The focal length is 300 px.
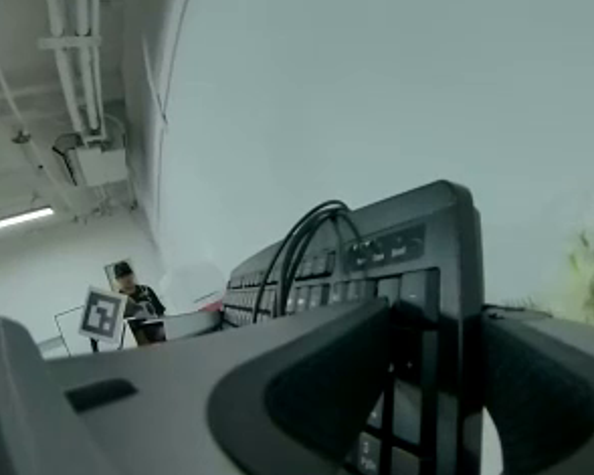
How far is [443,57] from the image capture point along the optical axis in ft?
0.991

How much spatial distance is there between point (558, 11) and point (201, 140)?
51.99 inches

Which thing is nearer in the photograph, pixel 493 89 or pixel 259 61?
pixel 493 89

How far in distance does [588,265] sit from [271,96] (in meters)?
0.696

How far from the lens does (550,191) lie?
0.832 ft

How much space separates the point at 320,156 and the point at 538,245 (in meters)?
0.432

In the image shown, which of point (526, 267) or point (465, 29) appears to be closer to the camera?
point (465, 29)

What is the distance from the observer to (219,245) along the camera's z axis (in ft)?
5.238

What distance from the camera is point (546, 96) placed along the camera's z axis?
0.216m

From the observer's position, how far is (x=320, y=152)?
1.961 feet

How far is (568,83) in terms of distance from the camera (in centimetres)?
19.1

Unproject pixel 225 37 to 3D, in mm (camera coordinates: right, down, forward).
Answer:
(-256, -562, 834)

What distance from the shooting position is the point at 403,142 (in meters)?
0.411

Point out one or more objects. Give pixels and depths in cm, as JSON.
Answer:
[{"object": "keyboard", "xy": [429, 399], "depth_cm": 10.2}]

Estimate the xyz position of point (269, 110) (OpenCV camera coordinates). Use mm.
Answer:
(-78, -293, 716)

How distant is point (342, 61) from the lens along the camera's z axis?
45.7cm

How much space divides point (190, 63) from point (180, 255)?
7.459 feet
